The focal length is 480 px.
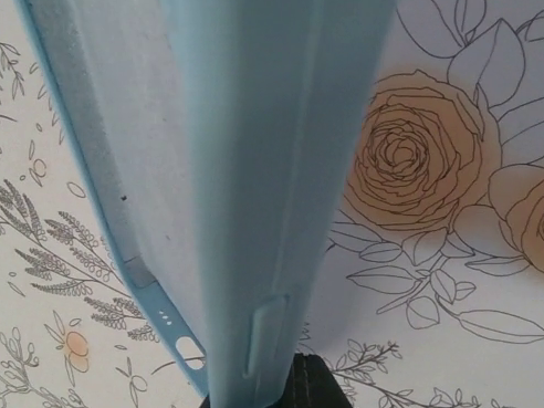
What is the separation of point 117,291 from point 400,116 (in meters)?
0.110

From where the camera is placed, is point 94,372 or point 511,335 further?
point 94,372

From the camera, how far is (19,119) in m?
0.159

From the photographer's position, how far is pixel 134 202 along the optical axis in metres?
0.147

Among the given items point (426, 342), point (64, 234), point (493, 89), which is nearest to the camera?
point (493, 89)

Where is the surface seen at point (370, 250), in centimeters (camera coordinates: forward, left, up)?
(12.5, -2.6, -1.2)

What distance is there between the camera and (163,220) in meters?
0.143

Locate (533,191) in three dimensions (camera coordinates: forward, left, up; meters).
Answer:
(0.108, -0.059, 0.003)

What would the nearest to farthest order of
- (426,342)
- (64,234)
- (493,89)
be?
(493,89), (426,342), (64,234)

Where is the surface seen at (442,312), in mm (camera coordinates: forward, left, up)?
(123, -44, -28)

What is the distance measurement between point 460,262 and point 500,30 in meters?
0.054

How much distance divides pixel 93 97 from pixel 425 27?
0.095 metres

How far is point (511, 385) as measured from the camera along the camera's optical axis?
121 mm

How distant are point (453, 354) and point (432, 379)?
1.0 centimetres

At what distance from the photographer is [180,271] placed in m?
0.146

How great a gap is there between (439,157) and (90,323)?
13.3 centimetres

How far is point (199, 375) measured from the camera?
159 mm

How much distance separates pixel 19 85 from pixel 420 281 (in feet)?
0.456

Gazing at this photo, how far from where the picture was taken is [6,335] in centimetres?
19.2

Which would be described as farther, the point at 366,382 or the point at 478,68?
the point at 366,382

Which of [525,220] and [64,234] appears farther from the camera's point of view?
[64,234]

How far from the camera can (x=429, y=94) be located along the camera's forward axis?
0.111 metres

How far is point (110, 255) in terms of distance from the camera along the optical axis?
0.160 metres
